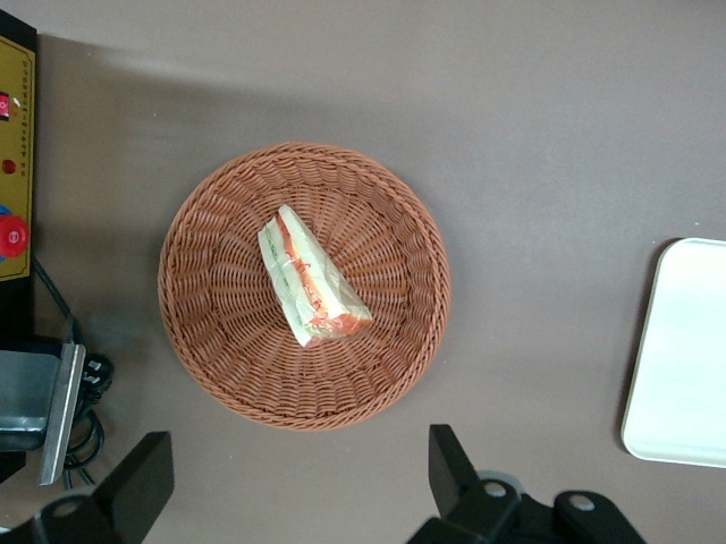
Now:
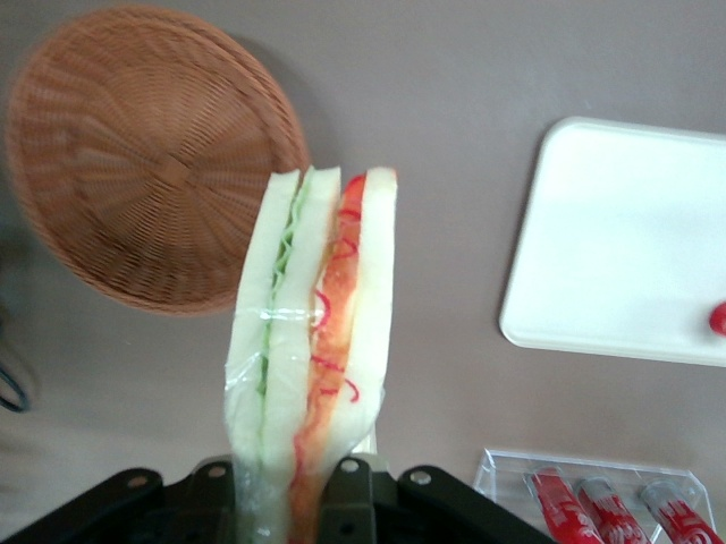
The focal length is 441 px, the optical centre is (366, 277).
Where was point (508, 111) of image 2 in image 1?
[622, 228]
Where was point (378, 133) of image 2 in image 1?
[500, 248]
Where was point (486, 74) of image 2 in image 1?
[601, 196]
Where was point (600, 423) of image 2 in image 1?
out of view
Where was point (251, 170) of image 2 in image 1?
[382, 284]
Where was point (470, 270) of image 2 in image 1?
[587, 379]
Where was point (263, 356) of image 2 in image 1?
out of view
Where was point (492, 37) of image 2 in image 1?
[606, 165]
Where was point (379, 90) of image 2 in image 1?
[503, 210]
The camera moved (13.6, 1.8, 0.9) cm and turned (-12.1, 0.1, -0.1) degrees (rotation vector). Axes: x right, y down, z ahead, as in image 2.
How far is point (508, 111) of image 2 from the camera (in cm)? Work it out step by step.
Same point in image 1: (622, 228)
Lens distortion: small
Without the rotation = (622, 228) rotated by (12.1, -0.1, 0.1) degrees = (633, 131)
Disparity in x = 633 − 508 = 125 px
Pixels from centre = 633 − 366 = 267 px
Depth = (focal length × move right − pixels from centre × move ahead) ÷ disparity = (441 × 13.6 − 267 × 0.9) ÷ 125 = (5997.6 − 240.3) ÷ 125 = 5757.3 ÷ 125 = 46.1 cm
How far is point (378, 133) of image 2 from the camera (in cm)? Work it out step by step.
Same point in image 1: (500, 248)
Lens distortion: small
Without the rotation = (500, 248) rotated by (12.1, -0.1, 0.1) degrees = (504, 152)
Disparity in x = 504 − 378 = 126 px
Pixels from centre = 504 − 366 = 138 px
Depth = (focal length × move right − pixels from centre × move ahead) ÷ disparity = (441 × 13.6 − 138 × 0.9) ÷ 126 = (5997.6 − 124.2) ÷ 126 = 5873.4 ÷ 126 = 46.6 cm
